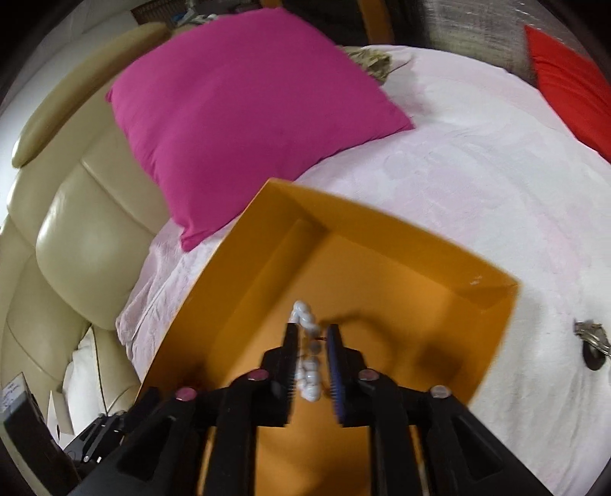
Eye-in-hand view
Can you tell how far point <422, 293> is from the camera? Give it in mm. Roughly 161 mm.
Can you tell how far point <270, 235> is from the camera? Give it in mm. Roughly 211 mm.
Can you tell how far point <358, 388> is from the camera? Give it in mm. Roughly 77 mm.
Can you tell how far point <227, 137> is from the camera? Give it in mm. Roughly 222 mm.
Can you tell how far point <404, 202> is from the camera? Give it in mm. Roughly 222 mm.
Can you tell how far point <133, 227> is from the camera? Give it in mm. Roughly 296 mm.
